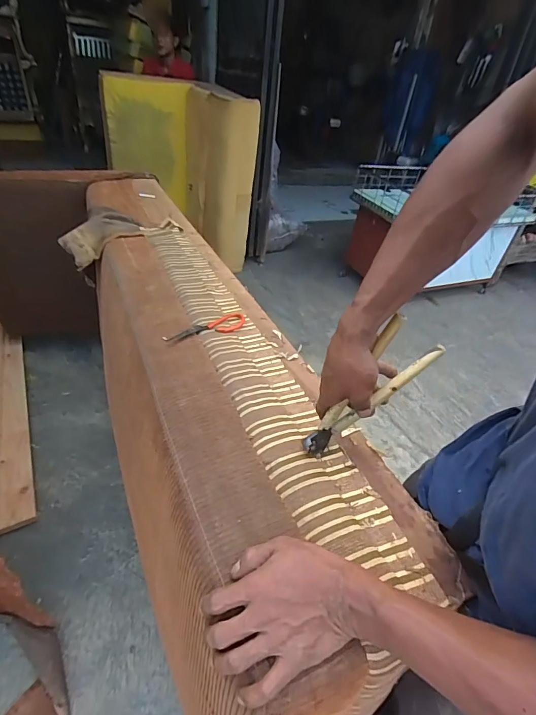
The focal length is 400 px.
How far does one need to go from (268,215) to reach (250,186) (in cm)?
32.4

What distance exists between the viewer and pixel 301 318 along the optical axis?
2.284 meters

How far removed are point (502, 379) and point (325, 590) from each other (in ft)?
6.889

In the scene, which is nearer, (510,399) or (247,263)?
(510,399)

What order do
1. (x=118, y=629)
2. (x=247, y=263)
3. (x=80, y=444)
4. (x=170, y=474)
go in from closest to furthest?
(x=170, y=474), (x=118, y=629), (x=80, y=444), (x=247, y=263)

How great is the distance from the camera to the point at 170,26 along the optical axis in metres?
2.086

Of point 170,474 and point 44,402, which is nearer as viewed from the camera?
point 170,474

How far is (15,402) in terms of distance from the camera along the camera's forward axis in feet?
4.947

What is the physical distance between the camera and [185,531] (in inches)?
18.73

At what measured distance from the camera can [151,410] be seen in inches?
24.37

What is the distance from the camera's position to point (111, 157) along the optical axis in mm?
2176

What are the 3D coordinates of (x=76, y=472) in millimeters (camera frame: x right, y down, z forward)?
(-658, 394, 1371)

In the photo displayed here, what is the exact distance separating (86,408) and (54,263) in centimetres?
58.1

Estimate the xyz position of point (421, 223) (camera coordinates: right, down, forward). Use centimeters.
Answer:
(14.5, -12.6, 37.7)

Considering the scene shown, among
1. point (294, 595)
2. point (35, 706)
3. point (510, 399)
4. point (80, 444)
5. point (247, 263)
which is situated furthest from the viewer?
point (247, 263)

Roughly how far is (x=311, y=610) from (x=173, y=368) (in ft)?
1.376

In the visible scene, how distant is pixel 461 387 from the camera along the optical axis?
6.498 feet

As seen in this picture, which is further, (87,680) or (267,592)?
(87,680)

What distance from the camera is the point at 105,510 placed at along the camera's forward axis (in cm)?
129.2

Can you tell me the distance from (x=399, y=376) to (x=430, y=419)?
4.726 ft

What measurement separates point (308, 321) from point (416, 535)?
1.839 metres

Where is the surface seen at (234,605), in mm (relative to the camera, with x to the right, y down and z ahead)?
(-32, 236, 379)

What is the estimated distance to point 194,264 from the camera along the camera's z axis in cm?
97.7
